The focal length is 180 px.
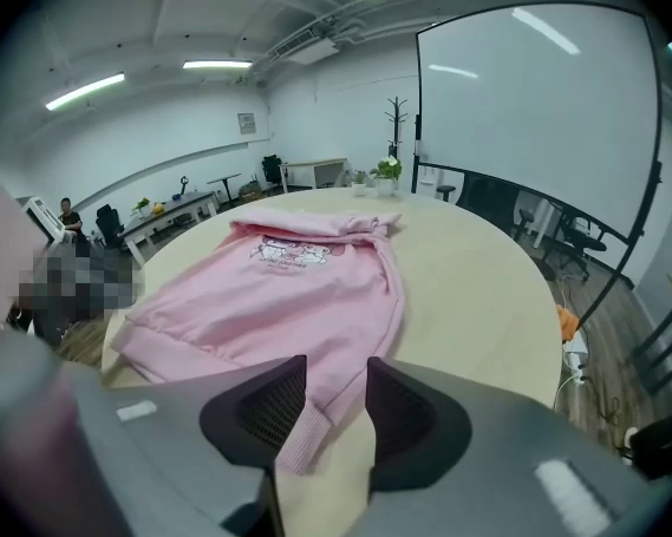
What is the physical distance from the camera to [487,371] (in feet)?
0.423

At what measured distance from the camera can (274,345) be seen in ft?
0.527

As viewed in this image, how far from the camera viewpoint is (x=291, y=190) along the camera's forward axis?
14.558 feet

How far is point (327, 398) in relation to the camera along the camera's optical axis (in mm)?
117

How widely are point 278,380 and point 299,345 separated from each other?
0.087 m

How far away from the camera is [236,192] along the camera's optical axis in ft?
13.696

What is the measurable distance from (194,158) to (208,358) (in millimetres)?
4954

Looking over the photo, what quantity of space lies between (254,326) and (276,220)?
9.40 inches

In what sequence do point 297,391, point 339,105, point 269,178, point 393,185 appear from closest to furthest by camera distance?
point 297,391 → point 393,185 → point 339,105 → point 269,178

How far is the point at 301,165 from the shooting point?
289.7 cm

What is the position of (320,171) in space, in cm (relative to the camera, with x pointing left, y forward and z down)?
(35.7, 381.5, -222.7)

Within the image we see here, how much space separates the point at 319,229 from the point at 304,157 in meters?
4.483

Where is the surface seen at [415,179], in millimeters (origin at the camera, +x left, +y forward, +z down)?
(-549, 1110, -620)

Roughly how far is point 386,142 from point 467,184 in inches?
81.27

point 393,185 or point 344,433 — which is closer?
point 344,433

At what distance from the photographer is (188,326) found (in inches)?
7.11

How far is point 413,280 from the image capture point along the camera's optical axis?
0.247 m

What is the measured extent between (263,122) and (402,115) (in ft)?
12.348

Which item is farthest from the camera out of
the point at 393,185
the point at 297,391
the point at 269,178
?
the point at 269,178

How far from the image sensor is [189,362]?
144mm

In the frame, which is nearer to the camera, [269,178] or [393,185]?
[393,185]

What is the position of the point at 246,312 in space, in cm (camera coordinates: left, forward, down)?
(10.6, 19.5, 5.1)

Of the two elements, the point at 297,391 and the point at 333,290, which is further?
the point at 333,290
